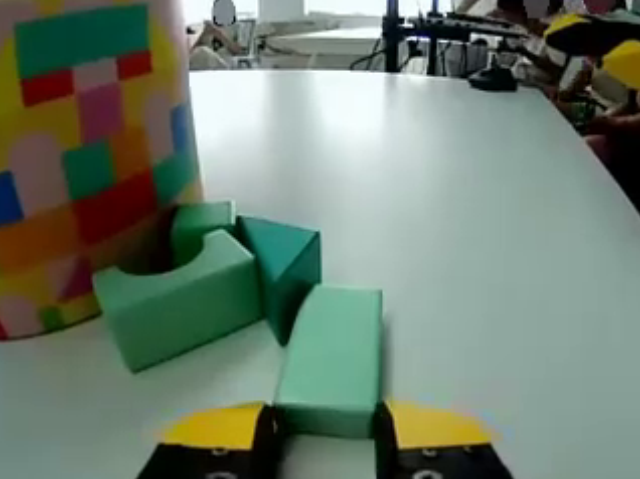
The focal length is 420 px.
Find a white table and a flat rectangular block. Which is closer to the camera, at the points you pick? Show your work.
White table: at (588, 256), depth ≈ 20.2 cm
Flat rectangular block: at (333, 357), depth ≈ 13.1 cm
Compare the depths: 13.1 < 20.2
Closer: flat rectangular block
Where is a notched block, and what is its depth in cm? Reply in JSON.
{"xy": [176, 300], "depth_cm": 14.2}
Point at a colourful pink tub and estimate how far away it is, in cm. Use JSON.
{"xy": [29, 85], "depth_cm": 11.8}
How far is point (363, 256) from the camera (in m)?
0.212
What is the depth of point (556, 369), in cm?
13.6
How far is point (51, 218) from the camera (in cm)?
14.0
